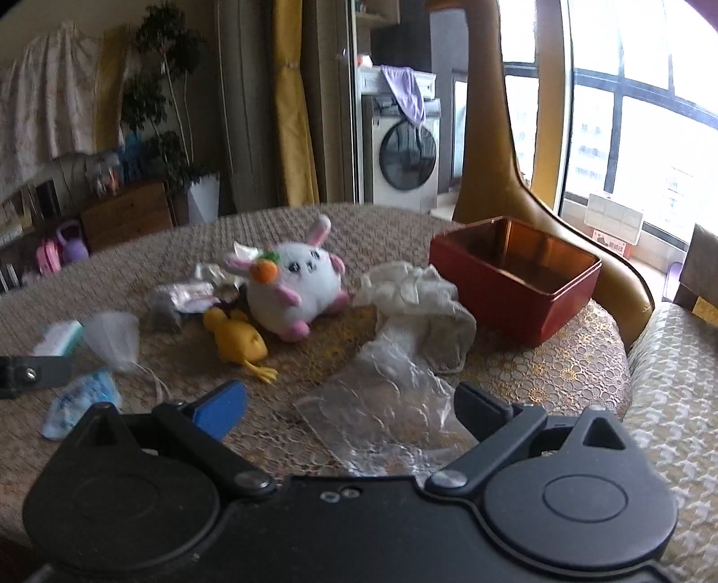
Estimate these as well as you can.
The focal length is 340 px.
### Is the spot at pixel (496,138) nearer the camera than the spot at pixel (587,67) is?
yes

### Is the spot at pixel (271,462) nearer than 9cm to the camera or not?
no

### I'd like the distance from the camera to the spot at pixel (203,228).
about 65.5cm

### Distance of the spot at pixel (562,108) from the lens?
about 68.9cm

